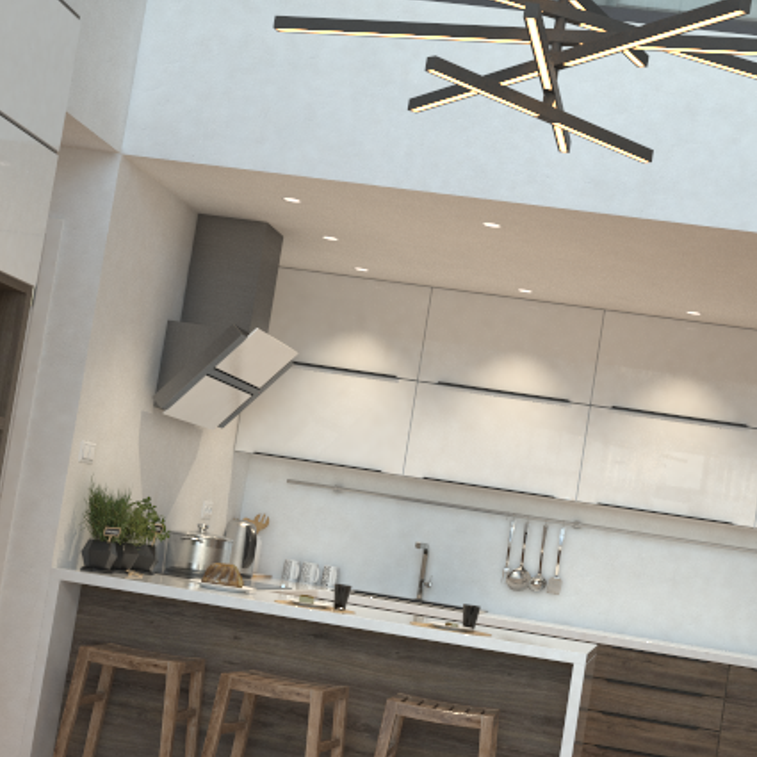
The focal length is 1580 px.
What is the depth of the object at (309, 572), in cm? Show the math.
Edge pixels: (282, 573), (337, 578)
Real size: about 28.3 cm
Size in the image = sqrt((337 - 282)^2 + (578 - 573)^2) = 55 px
Distance = focal length * real size / size in the image = 1580 * 28.3 / 55 = 813.0 cm
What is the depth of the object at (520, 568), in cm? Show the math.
Edge pixels: (527, 520), (527, 590)
Real size: about 34.7 cm
Size in the image = 590 - 520 = 70 px
Distance = focal length * real size / size in the image = 1580 * 34.7 / 70 = 783.2 cm
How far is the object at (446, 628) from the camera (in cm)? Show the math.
Edge pixels: (411, 621), (491, 634)
Real size: about 29.6 cm
Size in the image = sqrt((491 - 411)^2 + (634 - 621)^2) = 81 px
Distance = focal length * real size / size in the image = 1580 * 29.6 / 81 = 577.4 cm
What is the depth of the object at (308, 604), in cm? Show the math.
Edge pixels: (274, 600), (332, 606)
Real size: about 21.5 cm
Size in the image = sqrt((332 - 274)^2 + (606 - 600)^2) = 58 px
Distance = focal length * real size / size in the image = 1580 * 21.5 / 58 = 585.7 cm
